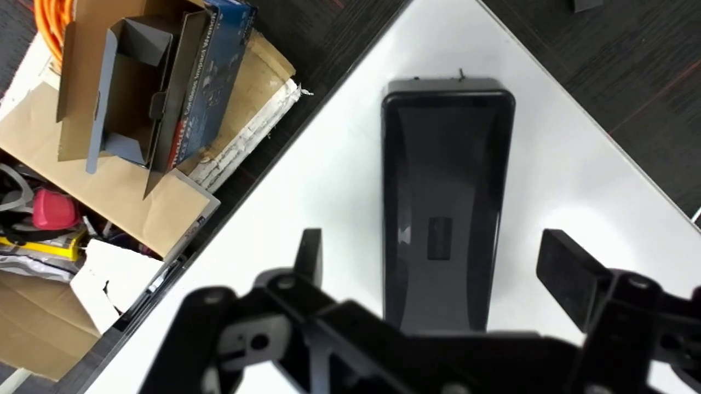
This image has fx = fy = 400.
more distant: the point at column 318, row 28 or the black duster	the point at column 318, row 28
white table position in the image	column 333, row 180
